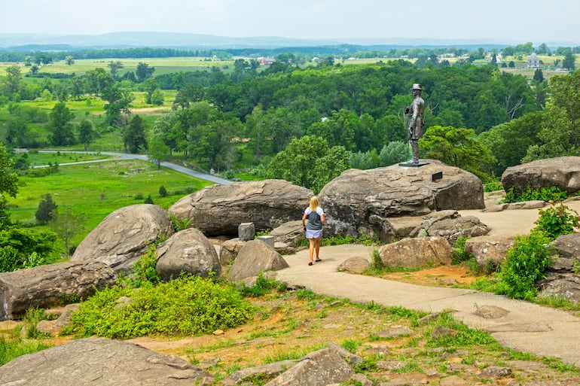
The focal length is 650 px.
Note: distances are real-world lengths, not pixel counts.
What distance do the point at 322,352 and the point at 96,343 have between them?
3576 mm

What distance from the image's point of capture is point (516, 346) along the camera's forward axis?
10.1 meters

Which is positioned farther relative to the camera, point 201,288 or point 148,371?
point 201,288

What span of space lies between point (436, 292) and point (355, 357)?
486cm

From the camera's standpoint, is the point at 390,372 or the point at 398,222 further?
the point at 398,222

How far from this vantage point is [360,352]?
10188mm

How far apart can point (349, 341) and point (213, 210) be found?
14.7 metres

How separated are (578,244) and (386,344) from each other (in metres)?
5.33

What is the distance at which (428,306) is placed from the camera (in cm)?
1269

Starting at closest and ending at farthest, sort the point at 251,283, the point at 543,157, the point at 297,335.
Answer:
the point at 297,335 → the point at 251,283 → the point at 543,157

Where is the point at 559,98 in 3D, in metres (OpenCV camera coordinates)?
(22.72, -7.94, 55.09)

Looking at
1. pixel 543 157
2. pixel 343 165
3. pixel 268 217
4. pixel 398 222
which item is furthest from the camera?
pixel 343 165

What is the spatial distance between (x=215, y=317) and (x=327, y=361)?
4840 mm

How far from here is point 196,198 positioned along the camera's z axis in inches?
1004

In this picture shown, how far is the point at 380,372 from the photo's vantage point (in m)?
9.23

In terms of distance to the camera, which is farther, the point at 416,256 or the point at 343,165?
the point at 343,165

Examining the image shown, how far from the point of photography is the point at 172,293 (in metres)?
14.2

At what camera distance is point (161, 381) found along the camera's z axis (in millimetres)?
9109

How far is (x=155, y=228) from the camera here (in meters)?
21.2

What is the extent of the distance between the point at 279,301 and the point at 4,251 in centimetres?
1248

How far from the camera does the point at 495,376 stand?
888cm

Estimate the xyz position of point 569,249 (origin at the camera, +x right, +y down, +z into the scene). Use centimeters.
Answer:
(579, 117, 1351)

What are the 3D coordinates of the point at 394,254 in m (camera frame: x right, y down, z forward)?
(2.70, 1.60, 16.89)
